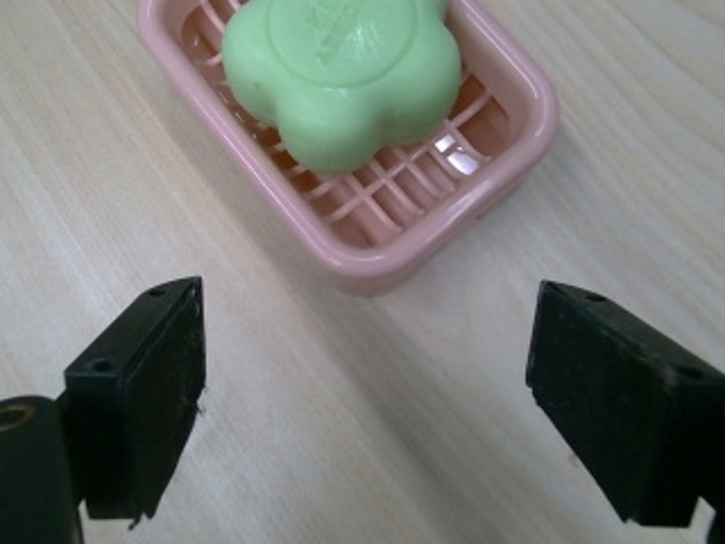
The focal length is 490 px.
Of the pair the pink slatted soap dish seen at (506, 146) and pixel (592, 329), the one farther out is the pink slatted soap dish seen at (506, 146).
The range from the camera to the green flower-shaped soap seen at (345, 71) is 4.9 in.
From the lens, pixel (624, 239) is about 6.7 in away.
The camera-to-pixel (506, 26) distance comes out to 7.2 in.
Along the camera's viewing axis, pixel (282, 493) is 6.3 in out.
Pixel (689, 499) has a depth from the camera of 2.8 in.
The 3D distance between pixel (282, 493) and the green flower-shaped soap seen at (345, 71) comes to 5.1 in.
